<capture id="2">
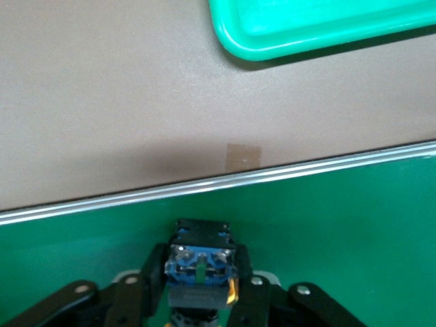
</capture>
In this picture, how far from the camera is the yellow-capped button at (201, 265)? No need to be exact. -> About 13 centimeters.
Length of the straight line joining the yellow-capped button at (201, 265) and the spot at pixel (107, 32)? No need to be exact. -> About 19 centimeters.
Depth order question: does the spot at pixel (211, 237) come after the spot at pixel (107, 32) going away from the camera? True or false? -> False.
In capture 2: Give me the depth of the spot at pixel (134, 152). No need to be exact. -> About 22 centimeters.
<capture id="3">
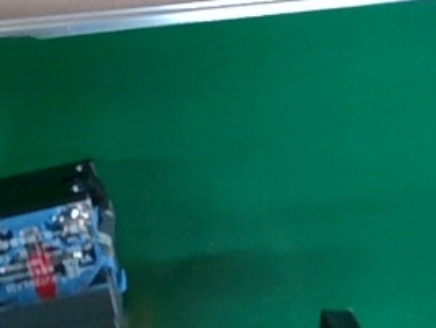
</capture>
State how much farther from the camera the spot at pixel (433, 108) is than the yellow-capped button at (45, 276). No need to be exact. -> About 4 centimeters.
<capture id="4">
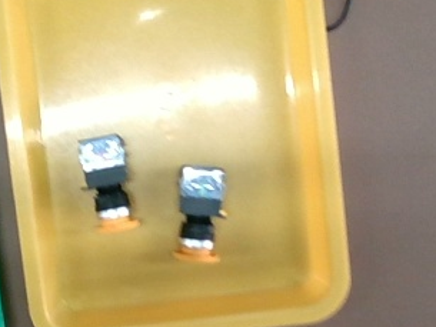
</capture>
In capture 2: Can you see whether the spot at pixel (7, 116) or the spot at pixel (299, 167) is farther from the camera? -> The spot at pixel (7, 116).
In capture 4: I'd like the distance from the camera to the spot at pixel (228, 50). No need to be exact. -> About 48 centimeters.
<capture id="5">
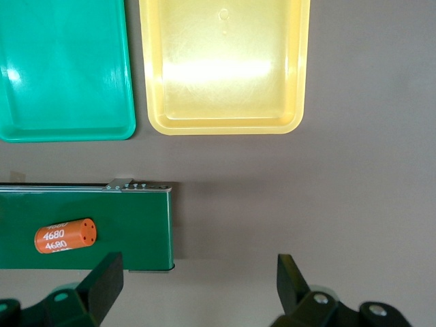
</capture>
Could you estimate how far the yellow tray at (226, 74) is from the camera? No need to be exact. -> About 46 centimeters.
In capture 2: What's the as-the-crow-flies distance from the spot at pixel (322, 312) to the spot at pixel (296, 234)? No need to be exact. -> About 7 centimeters.
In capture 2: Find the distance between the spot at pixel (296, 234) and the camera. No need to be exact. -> About 16 centimeters.
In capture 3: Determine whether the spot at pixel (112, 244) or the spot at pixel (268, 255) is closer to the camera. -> The spot at pixel (112, 244).
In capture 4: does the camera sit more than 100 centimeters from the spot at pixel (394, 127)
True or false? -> False.
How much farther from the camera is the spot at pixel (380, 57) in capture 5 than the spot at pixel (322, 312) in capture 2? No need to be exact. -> 35 centimeters.
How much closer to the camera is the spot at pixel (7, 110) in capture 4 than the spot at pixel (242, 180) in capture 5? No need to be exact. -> 7 centimeters.
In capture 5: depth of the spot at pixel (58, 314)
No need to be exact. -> About 9 centimeters.
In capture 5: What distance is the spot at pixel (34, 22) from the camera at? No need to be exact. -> About 44 centimeters.
